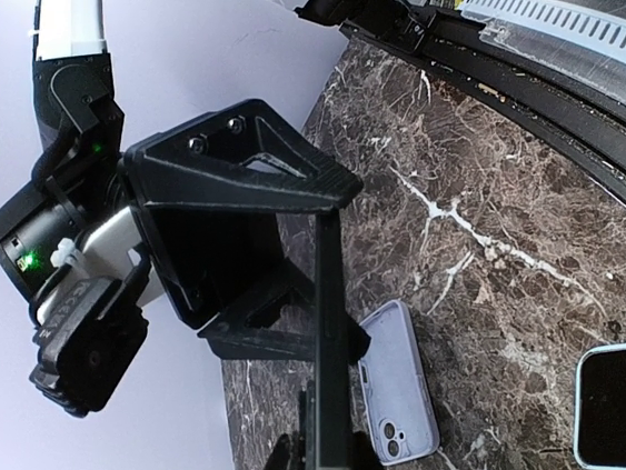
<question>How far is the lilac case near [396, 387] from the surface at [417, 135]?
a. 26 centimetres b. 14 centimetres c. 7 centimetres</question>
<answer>a</answer>
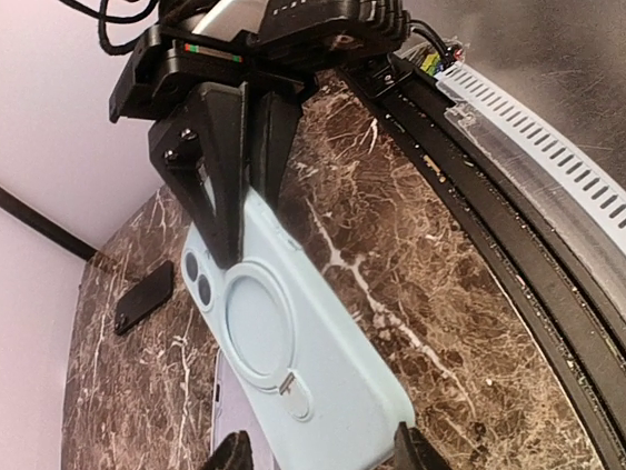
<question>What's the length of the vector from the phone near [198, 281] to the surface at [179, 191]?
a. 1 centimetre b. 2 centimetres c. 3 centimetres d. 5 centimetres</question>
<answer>d</answer>
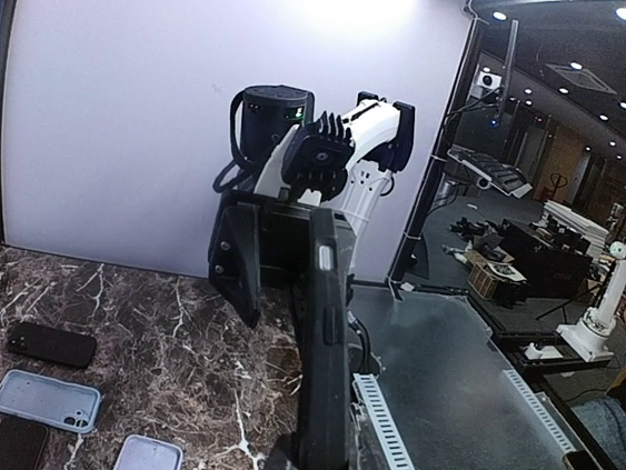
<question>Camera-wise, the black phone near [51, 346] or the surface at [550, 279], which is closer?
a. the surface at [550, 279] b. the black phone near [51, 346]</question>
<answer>b</answer>
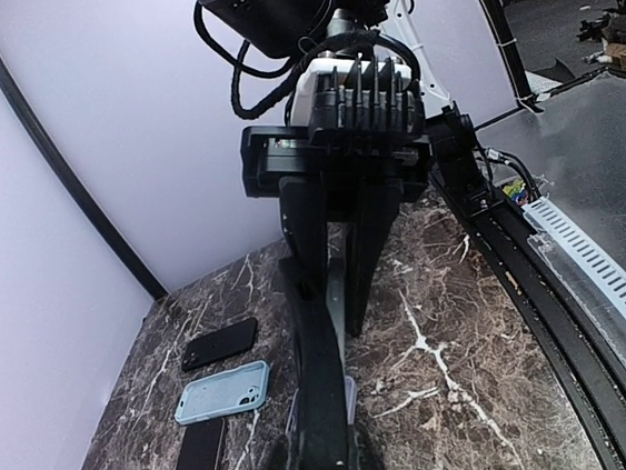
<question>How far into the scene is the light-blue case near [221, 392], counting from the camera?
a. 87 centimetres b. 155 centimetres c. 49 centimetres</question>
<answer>c</answer>
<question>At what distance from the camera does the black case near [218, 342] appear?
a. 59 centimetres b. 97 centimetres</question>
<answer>a</answer>
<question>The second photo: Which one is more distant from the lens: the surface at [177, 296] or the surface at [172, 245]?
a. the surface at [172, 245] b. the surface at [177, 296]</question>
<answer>a</answer>
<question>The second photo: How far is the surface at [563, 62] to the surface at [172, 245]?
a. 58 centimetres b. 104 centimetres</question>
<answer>a</answer>
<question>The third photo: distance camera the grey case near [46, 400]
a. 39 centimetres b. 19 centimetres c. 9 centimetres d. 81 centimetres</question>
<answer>a</answer>
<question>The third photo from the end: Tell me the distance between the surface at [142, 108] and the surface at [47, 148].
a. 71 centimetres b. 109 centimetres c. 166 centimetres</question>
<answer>a</answer>
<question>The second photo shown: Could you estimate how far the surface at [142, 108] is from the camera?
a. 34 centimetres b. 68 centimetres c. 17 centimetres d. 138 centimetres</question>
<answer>c</answer>
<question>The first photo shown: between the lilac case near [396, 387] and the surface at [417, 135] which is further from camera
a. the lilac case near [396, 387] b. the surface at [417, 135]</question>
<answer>b</answer>
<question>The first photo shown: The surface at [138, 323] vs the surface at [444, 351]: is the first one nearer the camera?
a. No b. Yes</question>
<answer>b</answer>
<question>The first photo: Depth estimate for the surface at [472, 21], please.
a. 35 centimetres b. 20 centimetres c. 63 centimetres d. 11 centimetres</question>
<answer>a</answer>
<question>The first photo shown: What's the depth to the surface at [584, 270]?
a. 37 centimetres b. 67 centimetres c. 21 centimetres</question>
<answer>c</answer>
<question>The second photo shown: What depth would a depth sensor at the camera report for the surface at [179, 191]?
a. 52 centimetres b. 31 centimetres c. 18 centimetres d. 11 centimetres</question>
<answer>c</answer>
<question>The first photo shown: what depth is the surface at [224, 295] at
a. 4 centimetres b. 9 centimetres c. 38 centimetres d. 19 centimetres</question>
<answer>d</answer>
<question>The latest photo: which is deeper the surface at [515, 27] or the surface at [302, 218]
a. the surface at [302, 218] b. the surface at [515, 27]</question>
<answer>b</answer>
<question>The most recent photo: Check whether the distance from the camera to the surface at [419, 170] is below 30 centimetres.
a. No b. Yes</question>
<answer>b</answer>
